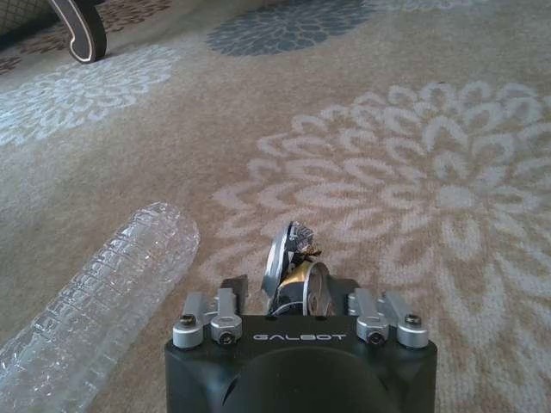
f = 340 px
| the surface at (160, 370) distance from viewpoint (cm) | 24.1 |
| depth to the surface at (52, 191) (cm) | 43.8 |
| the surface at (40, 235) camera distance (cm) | 37.6 |
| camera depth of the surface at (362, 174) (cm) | 34.2 |
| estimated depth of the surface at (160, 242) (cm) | 25.9 |
